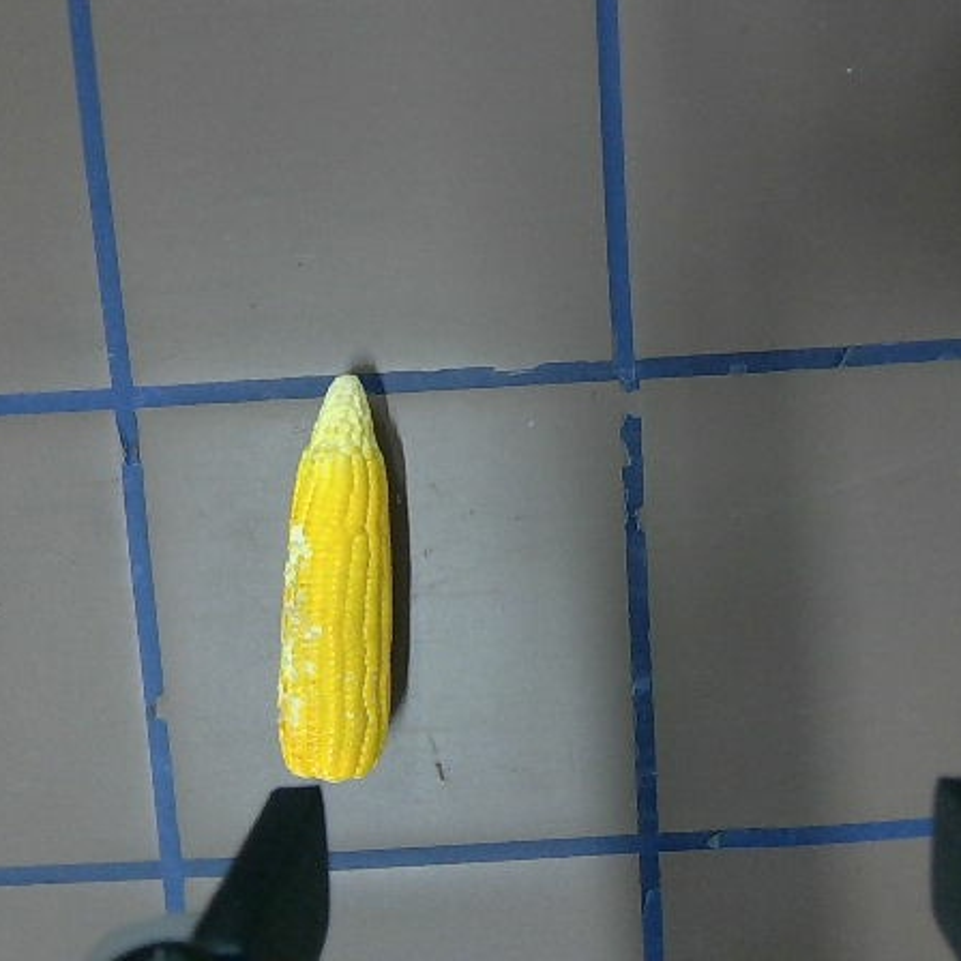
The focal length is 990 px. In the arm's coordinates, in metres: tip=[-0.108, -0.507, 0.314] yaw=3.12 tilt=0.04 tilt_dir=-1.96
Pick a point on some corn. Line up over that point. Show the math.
Corn: pixel (335, 605)
Going straight down, the gripper lands at: (565, 519)
Error right in the image ≈ -0.104 m
Error up in the image ≈ -0.030 m
Image right, in the arm's axes = (cos(yaw), sin(yaw)) = (cos(3.12), sin(3.12)) = (-1.000, 0.022)
Image up, in the arm's axes = (-sin(yaw), cos(yaw)) = (-0.022, -1.000)
Move = error right · image right + error up · image up = -0.104 · (-1.000, 0.022) + (-0.030) · (-0.022, -1.000) = (0.105, 0.028) m
New position = tip + move = (-0.108, -0.507) + (0.105, 0.028) = (-0.003, -0.479) m
Distance to move = √(0.105² + 0.028²) = 0.109 m
Lined up before the move (within 0.02 m)? 0.109 ≥ 0.02, so no
